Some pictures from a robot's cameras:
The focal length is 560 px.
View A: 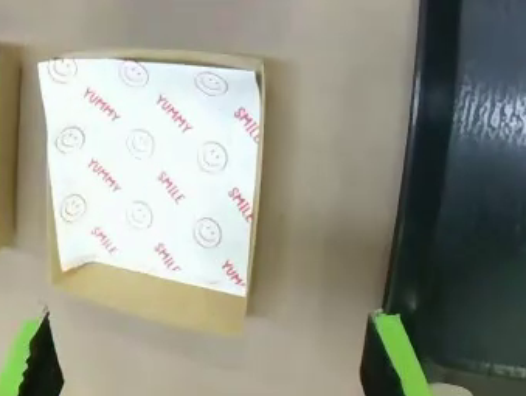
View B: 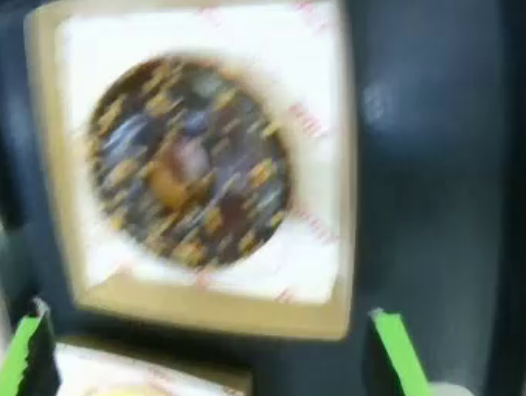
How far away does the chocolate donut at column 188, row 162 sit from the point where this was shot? Around 228mm
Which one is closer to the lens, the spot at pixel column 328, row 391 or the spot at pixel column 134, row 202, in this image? The spot at pixel column 134, row 202
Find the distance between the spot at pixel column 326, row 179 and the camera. Around 225mm
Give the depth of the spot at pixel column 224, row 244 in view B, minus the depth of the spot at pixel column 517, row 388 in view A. -35mm
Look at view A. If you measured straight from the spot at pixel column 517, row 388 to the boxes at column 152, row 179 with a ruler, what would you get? Around 238mm
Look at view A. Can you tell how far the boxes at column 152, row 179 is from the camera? Around 327mm
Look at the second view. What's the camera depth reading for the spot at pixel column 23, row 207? Around 302mm
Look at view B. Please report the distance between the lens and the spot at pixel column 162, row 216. Around 238mm
